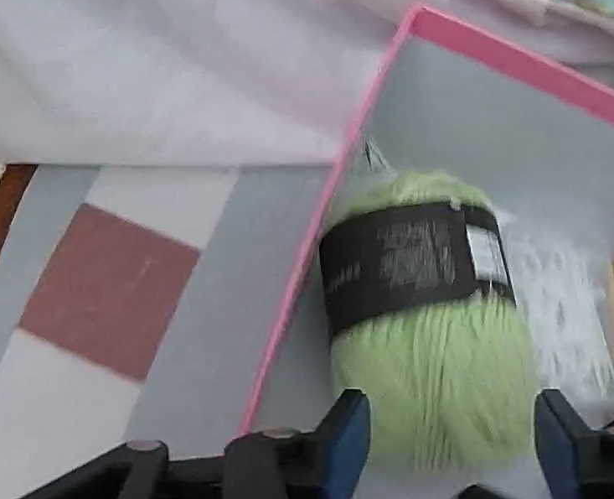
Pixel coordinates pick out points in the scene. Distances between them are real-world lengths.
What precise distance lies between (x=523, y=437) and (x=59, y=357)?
0.634 ft

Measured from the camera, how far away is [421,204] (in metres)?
0.22

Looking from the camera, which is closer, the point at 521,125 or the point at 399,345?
the point at 399,345

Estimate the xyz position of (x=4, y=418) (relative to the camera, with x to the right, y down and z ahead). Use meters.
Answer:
(-0.134, 0.069, 0.241)

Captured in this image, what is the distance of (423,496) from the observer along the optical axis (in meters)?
0.25

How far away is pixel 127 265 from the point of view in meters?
0.28

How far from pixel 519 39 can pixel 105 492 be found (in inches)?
10.16

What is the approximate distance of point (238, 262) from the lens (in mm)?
289

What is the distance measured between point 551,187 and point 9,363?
0.26 metres

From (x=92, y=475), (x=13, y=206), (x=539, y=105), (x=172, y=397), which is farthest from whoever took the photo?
(x=13, y=206)

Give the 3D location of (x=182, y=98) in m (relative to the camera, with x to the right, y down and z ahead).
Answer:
(-0.058, -0.067, 0.273)

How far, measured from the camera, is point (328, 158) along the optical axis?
0.31 meters

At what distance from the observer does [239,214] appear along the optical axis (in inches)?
11.79

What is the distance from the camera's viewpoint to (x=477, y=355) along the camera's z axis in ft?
0.67

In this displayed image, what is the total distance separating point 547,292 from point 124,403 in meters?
0.20

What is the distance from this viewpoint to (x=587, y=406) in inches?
9.87

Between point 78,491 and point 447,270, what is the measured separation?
6.15 inches

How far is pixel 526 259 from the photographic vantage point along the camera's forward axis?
0.28 m

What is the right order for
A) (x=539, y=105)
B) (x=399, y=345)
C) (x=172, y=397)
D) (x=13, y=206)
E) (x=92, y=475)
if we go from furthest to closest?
(x=13, y=206) > (x=172, y=397) > (x=539, y=105) > (x=399, y=345) > (x=92, y=475)

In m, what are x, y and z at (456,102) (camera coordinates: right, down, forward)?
(0.061, -0.061, 0.250)

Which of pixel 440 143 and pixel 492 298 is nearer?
pixel 492 298

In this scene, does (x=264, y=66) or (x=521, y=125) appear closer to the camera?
(x=521, y=125)

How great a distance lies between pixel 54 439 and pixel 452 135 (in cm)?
21.7
